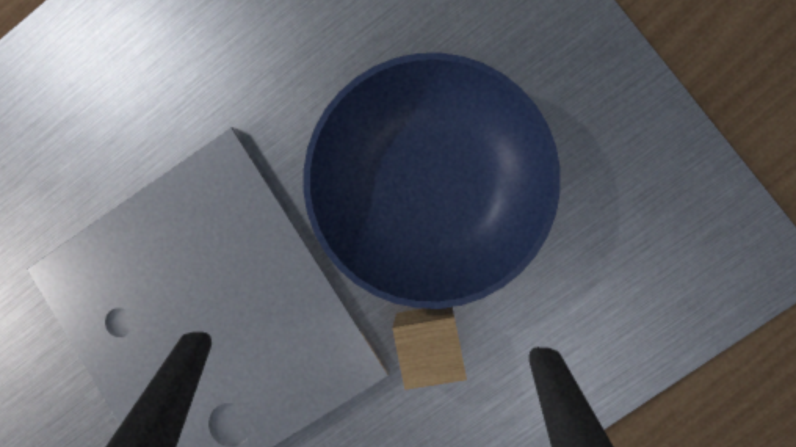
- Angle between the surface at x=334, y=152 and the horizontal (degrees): 53
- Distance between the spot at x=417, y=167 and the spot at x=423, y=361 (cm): 8.8
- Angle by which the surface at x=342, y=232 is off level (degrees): 55
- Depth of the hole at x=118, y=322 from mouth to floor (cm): 0.3
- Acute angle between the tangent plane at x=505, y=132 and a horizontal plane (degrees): 45
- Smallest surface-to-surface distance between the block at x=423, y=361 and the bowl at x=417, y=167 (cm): 0.6
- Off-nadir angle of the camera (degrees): 5
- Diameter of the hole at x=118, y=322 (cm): 1.5
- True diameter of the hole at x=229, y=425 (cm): 2.2
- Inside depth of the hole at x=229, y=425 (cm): 0.3
